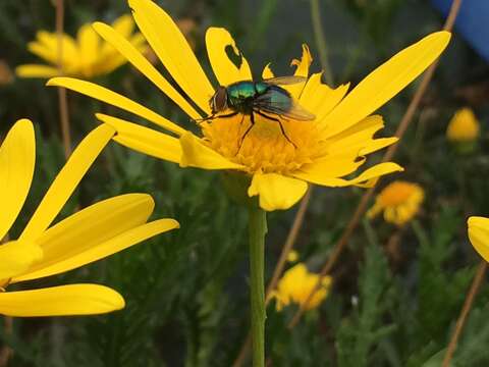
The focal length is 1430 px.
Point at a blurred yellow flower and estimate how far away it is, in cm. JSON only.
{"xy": [80, 52], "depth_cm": 28.1}
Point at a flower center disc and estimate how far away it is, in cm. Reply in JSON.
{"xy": [264, 143], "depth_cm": 13.9}
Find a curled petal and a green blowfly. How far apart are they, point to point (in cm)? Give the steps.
Curled petal: pixel (96, 234), depth ≈ 12.8 cm
Green blowfly: pixel (259, 102), depth ≈ 14.2 cm
Difference in the image plane ≈ 1.9 cm
Depth difference = 14.2 - 12.8 = 1.4 cm
Straight-line distance = √(difference in the image plane² + depth difference²) = √(1.9² + 1.4²) = 2.4 cm
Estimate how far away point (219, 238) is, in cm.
19.9
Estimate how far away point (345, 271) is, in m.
0.255
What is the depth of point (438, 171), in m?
0.282
